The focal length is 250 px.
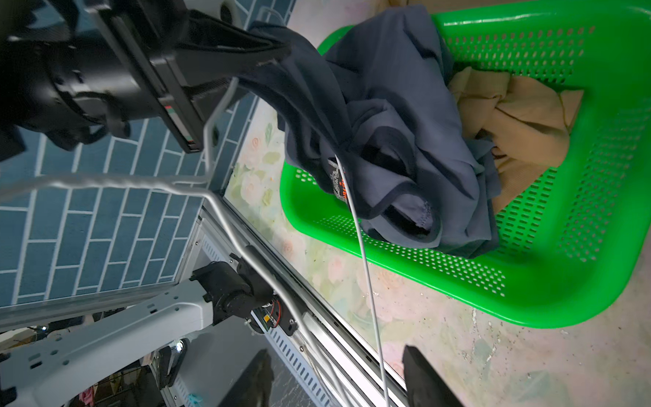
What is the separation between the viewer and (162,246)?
0.631m

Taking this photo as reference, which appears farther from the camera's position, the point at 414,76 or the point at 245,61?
the point at 414,76

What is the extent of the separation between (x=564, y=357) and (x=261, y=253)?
1.604 feet

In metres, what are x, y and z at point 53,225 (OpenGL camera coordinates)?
(-0.496, -0.039, -0.461)

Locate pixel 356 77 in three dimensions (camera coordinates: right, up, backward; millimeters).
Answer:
(39, 145, -315)

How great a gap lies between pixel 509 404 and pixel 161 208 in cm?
71.1

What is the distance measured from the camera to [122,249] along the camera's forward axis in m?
0.566

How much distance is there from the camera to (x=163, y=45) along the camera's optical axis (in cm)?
16.1

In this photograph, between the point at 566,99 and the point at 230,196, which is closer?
the point at 566,99

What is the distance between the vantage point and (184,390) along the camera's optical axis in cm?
64.8

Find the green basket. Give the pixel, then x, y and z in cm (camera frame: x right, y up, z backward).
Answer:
(547, 301), at (19.4, -8.1, -20.7)

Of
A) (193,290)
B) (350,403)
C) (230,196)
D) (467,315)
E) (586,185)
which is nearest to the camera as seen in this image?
(586,185)

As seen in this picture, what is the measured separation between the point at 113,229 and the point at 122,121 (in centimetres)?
47.1

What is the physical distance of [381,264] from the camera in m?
0.279

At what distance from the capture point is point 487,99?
0.919 feet

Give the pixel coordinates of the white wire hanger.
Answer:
(130, 182)

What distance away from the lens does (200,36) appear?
0.555 ft

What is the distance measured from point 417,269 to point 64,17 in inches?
12.84

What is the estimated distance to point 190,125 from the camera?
0.191 meters
